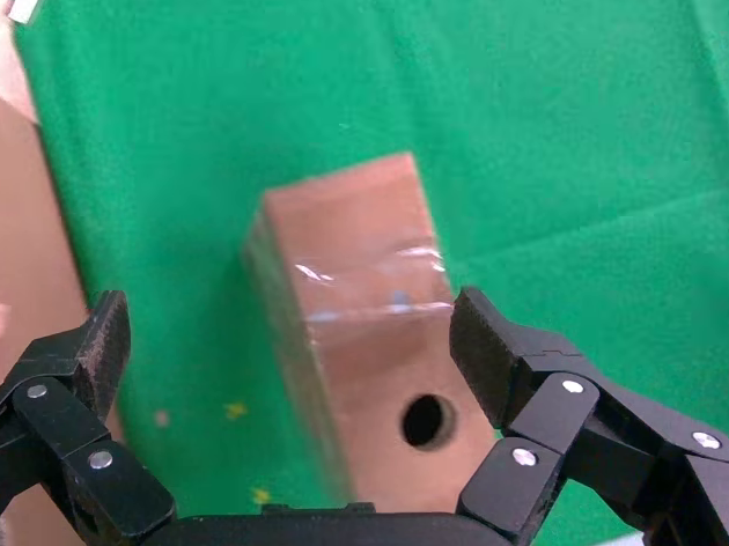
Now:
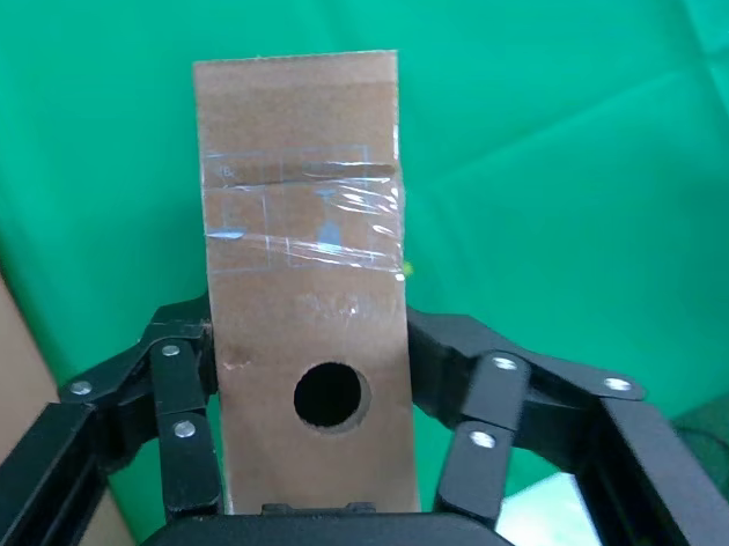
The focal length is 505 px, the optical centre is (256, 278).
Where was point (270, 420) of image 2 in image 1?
[361, 437]
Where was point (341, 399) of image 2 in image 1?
[423, 427]
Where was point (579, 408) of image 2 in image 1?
[649, 455]
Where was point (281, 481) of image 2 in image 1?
[364, 494]
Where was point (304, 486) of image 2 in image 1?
[384, 501]
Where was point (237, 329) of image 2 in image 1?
[344, 352]
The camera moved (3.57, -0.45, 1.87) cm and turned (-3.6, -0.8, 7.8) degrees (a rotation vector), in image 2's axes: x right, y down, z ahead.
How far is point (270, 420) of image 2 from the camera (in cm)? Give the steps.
In image 1: (361, 437)
Lens distortion: small
With the camera's turn undone = (361, 437) rotated by (3.6, 0.8, -7.8) degrees = (385, 387)
Parallax in x = 385 − 270 = 115 px
Pixels from centre = 385 − 256 = 129 px
Depth = (focal length × move right − pixels from centre × move ahead) ÷ parallax = (505 × 3.57 − 129 × 1.87) ÷ 115 = (1802.85 − 241.23) ÷ 115 = 1561.62 ÷ 115 = 13.6 cm
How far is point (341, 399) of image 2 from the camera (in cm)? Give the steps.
In image 1: (423, 427)
Lens distortion: small
With the camera's turn undone = (423, 427) rotated by (3.6, 0.8, -7.8) degrees = (445, 370)
Parallax in x = 445 − 341 = 104 px
Pixels from centre = 445 − 256 = 189 px
Depth = (focal length × move right − pixels from centre × move ahead) ÷ parallax = (505 × 3.57 − 189 × 1.87) ÷ 104 = (1802.85 − 353.43) ÷ 104 = 1449.42 ÷ 104 = 13.9 cm
